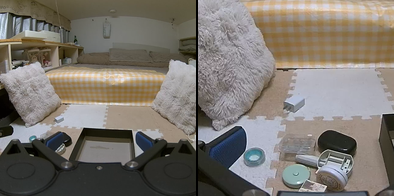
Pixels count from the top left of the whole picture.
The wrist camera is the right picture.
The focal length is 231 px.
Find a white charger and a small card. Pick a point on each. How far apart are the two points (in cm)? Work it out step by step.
White charger: at (293, 104), depth ≈ 57.9 cm
Small card: at (312, 185), depth ≈ 35.3 cm
Offset in the image plane ≈ 12.4 cm
Depth offset = 57.9 − 35.3 = 22.6 cm
Straight-line distance = √(offset in the image plane² + depth offset²) = √(12.4² + 22.6²) = 25.8 cm
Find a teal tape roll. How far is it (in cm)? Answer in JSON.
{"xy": [254, 156], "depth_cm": 43.7}
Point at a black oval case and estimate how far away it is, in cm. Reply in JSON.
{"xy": [337, 141], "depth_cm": 44.2}
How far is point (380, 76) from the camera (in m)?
0.760
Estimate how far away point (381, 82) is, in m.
0.723
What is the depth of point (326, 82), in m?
0.730
